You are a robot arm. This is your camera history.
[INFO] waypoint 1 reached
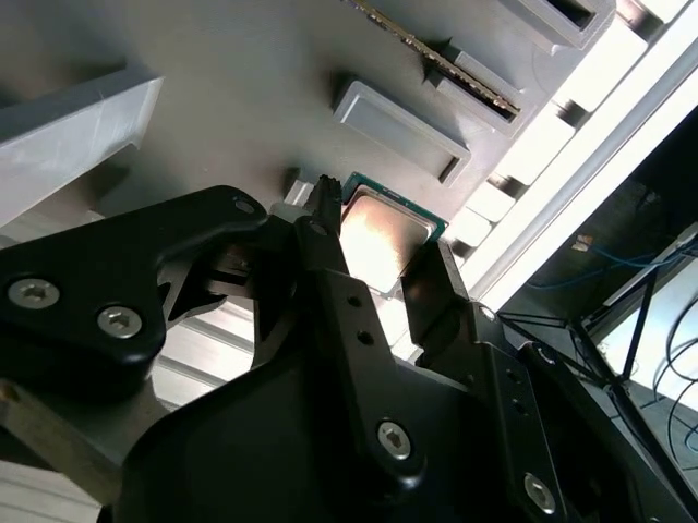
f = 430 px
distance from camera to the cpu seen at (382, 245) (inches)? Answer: 6.0 inches
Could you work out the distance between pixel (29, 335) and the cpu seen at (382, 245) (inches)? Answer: 4.3 inches
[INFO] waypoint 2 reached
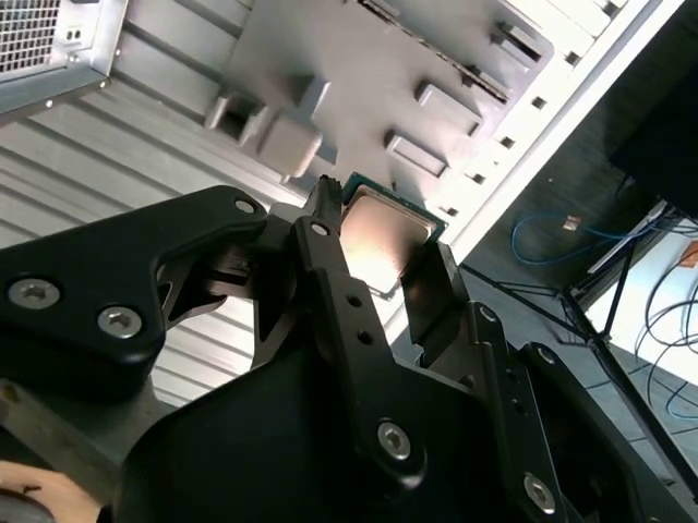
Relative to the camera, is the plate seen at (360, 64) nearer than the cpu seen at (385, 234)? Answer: No
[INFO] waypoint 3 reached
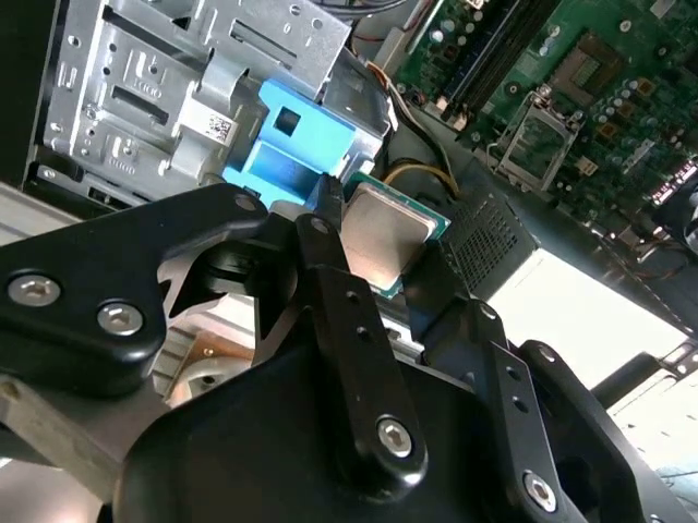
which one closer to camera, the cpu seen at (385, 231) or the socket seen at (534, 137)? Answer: The cpu
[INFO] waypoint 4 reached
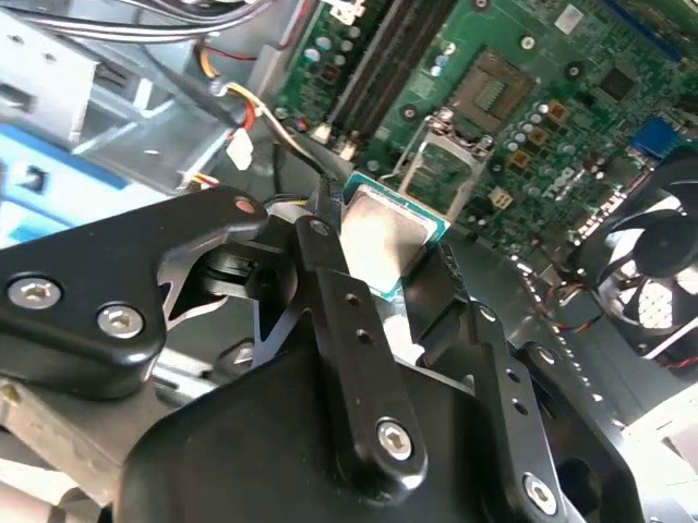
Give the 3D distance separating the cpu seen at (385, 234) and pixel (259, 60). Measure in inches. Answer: 7.3 inches
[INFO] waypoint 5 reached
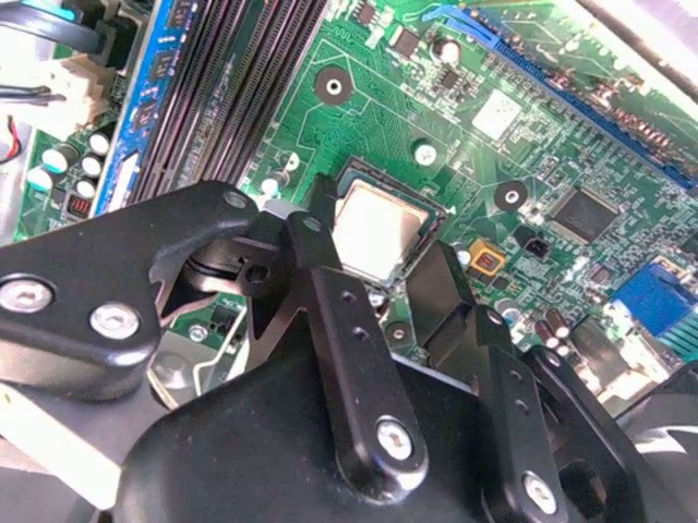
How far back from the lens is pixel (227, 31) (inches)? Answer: 5.0 inches
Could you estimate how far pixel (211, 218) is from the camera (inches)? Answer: 3.8 inches
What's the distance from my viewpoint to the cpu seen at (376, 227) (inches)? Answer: 6.2 inches
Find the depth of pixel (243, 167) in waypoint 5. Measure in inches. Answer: 5.9 inches
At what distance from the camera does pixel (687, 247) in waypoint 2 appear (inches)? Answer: 49.1 inches
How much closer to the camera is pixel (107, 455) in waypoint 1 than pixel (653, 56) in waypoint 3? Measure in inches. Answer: 9.9 inches
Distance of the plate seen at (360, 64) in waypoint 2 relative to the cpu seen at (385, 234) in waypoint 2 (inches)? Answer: 9.6 inches
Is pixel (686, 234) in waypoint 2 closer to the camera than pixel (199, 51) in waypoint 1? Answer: No
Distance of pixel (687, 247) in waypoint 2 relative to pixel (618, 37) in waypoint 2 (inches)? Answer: 47.4 inches
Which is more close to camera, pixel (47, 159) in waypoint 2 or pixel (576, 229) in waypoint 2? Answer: Pixel (47, 159) in waypoint 2
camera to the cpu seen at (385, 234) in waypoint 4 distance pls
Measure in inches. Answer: 5.9 inches
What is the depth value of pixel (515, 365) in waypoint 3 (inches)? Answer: 3.9 inches
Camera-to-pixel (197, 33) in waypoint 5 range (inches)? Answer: 5.0 inches
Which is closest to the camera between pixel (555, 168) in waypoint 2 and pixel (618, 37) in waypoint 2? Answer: Pixel (618, 37) in waypoint 2
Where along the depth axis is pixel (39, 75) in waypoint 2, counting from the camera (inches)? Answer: 11.3 inches
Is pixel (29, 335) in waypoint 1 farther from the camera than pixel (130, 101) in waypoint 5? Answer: No
